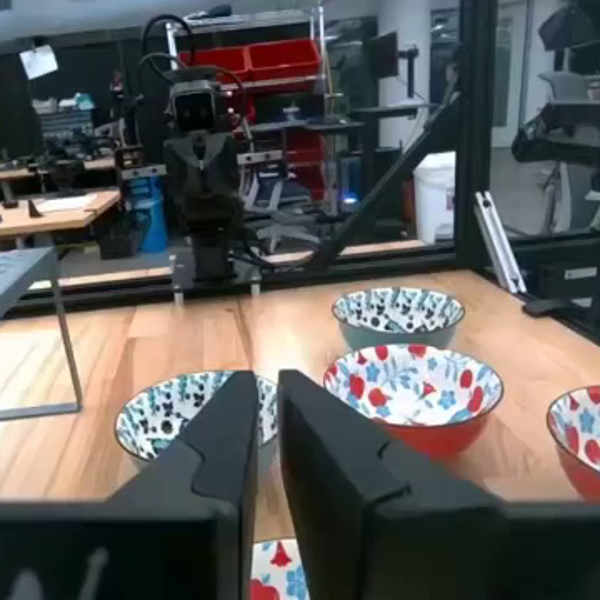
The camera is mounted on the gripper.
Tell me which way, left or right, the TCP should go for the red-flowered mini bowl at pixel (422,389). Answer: right
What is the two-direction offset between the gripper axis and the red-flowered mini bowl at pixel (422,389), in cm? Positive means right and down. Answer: (14.8, 15.2)
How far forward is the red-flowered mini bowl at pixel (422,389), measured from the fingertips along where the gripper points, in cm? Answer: 28.1
